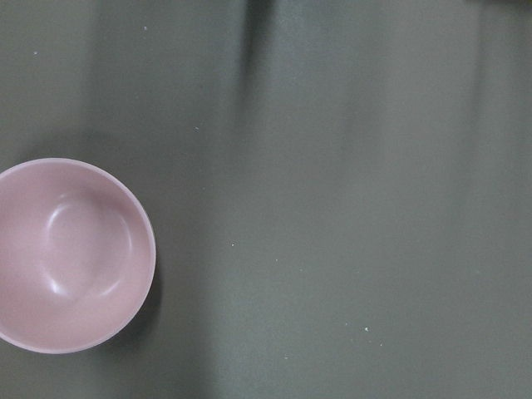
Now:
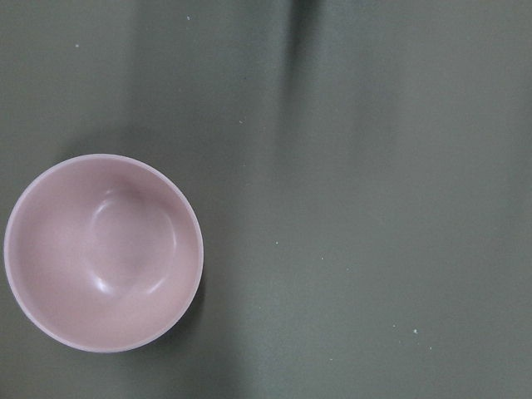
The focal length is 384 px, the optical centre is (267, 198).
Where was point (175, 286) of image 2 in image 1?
[130, 288]
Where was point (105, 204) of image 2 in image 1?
[61, 207]
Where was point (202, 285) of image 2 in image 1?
[158, 287]
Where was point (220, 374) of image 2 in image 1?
[177, 375]
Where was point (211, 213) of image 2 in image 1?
[168, 216]
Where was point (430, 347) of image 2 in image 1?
[380, 345]
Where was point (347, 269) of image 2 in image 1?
[300, 270]
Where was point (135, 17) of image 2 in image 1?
[94, 25]
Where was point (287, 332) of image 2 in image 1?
[242, 333]
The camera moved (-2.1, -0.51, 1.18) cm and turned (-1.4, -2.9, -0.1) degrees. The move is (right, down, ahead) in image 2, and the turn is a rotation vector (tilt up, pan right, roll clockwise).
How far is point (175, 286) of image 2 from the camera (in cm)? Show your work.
In image 1: (130, 288)
Lens distortion: small
With the camera's turn undone = (130, 288) rotated by (1.4, 2.9, 0.1) degrees = (152, 277)
Shift in x = 152 - 175 = -23 px
Pixels from centre = 152 - 267 = -115 px
Depth = (focal length * move right - pixels from centre * move ahead) / shift = (384 * (-2.1) - (-115) * 1.18) / (-23) = (-806.4 - (-135.7)) / (-23) = -670.7 / (-23) = 29.2 cm
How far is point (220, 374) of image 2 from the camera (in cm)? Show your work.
In image 1: (177, 375)
Lens distortion: small
With the camera's turn undone = (177, 375) rotated by (1.4, 2.9, 0.1) degrees = (198, 362)
Shift in x = 198 - 220 = -22 px
Pixels from centre = 198 - 267 = -69 px
Depth = (focal length * move right - pixels from centre * move ahead) / shift = (384 * (-2.1) - (-69) * 1.18) / (-22) = (-806.4 - (-81.42)) / (-22) = -724.98 / (-22) = 33.0 cm
